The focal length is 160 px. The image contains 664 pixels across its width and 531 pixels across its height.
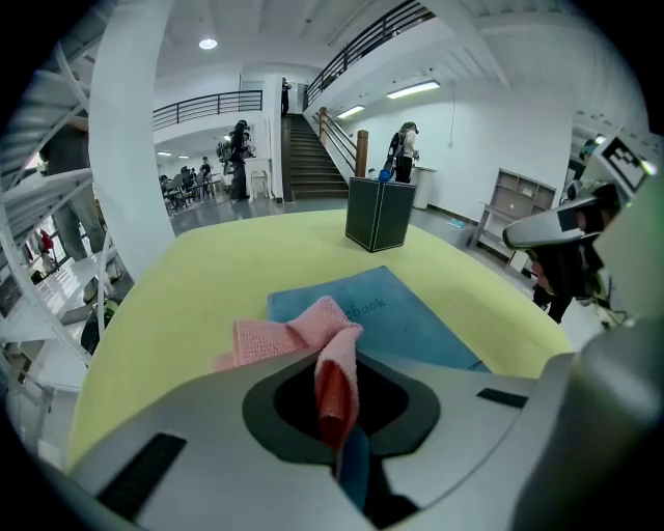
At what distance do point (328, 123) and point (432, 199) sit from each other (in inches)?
124.52

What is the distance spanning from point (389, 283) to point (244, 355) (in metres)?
0.159

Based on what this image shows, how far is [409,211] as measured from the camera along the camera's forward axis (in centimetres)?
25.7

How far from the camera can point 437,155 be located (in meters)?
2.231

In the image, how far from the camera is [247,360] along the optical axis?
9.3 centimetres

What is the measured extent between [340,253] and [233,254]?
0.615 feet

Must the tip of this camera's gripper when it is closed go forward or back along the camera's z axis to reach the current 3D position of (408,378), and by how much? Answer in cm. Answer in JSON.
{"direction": "back", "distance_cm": 4.9}

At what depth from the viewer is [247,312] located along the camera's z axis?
15.1cm

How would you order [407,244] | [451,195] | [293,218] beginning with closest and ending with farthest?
[407,244] < [293,218] < [451,195]

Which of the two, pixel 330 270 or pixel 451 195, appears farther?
pixel 451 195

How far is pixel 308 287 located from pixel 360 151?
3063 millimetres

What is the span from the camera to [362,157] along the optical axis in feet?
7.965

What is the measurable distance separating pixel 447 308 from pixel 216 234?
463 millimetres

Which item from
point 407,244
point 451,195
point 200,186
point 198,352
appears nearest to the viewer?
point 198,352

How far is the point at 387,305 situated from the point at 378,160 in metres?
4.441

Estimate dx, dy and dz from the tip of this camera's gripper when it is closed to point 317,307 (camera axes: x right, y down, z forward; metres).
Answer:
(-0.021, -0.021, 0.013)

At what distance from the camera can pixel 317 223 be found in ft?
1.248

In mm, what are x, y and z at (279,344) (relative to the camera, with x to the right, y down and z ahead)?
(-39, 57, 104)

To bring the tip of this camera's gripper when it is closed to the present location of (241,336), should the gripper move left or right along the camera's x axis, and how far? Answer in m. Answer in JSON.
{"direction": "left", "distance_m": 0.076}

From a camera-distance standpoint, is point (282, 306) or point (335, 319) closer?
point (335, 319)

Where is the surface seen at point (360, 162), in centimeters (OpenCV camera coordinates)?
(47.8, -188.1, 248.4)

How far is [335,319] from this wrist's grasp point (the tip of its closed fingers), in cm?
1.6

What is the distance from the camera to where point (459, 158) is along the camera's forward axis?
6.301ft

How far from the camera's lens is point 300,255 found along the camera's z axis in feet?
0.828

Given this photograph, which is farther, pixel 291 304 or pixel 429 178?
pixel 429 178

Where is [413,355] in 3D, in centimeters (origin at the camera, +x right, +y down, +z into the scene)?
(6.3, 7.1, 10.8)

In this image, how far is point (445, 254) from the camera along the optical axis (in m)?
0.275
